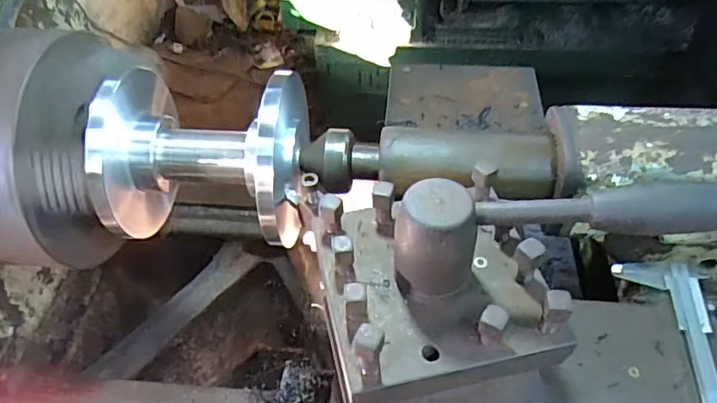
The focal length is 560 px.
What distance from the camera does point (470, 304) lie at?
1.159 ft

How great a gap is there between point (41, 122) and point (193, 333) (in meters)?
0.446

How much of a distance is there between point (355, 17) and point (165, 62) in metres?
1.277

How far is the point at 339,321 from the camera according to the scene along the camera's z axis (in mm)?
352

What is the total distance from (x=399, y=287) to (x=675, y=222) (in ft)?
0.532

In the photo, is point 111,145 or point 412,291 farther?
point 111,145

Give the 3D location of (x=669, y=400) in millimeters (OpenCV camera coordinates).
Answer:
(235, 151, 426)

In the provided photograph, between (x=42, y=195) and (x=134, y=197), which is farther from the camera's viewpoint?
(x=134, y=197)

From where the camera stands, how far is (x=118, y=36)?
2517 millimetres

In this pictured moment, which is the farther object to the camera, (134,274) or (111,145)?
(134,274)

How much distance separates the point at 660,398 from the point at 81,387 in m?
0.589

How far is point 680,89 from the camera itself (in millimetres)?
1832

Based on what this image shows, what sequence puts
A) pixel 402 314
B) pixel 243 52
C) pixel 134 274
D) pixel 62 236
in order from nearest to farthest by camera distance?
pixel 402 314, pixel 62 236, pixel 134 274, pixel 243 52

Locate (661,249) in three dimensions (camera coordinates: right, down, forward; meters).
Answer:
(0.283, 0.045, 0.527)

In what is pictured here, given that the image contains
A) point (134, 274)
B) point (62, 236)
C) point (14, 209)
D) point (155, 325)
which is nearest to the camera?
point (14, 209)

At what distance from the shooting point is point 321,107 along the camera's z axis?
6.892ft

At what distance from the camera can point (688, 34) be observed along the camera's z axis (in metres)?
1.757

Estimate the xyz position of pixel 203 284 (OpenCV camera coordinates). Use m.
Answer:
(-0.224, 0.120, 0.816)

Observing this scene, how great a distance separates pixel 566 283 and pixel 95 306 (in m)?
0.636

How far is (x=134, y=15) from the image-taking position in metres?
2.628

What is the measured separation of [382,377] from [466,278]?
81 millimetres

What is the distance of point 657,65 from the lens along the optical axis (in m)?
1.867

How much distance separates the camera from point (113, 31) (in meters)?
2.486
